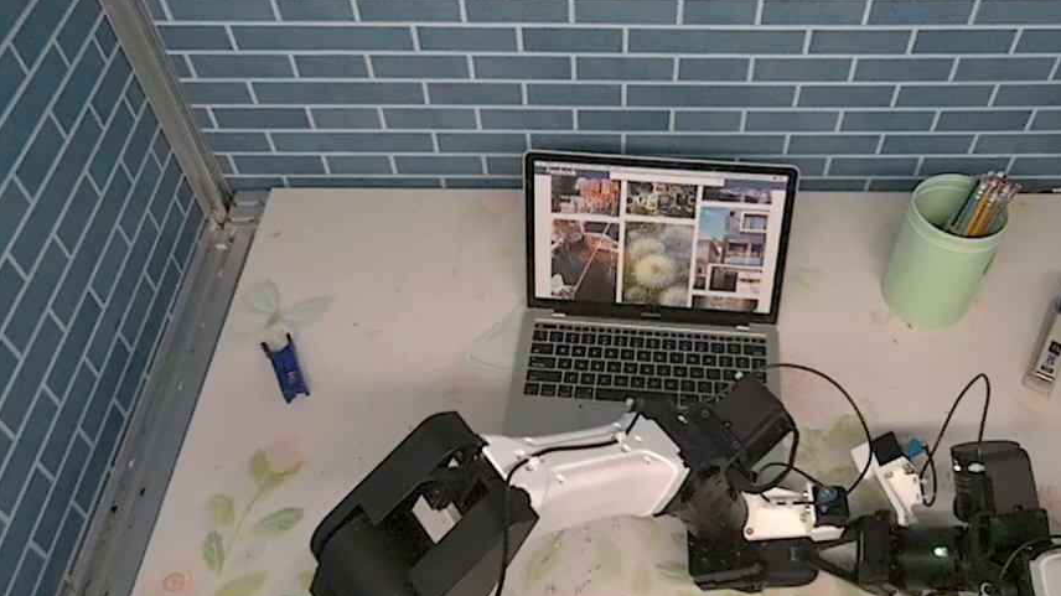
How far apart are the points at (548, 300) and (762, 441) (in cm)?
40.2
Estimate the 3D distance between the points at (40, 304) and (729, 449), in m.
0.68
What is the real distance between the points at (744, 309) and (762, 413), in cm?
33.4
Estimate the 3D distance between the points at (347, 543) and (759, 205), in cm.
61.8
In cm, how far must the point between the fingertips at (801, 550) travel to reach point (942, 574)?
14.1
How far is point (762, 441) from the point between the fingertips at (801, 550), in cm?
18.1
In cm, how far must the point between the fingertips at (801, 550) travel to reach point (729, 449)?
20.8
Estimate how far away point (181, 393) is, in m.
1.06
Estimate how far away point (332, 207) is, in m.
1.23
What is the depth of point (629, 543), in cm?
91.8
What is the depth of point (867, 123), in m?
1.18
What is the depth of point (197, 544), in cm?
92.1
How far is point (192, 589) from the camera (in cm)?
89.4
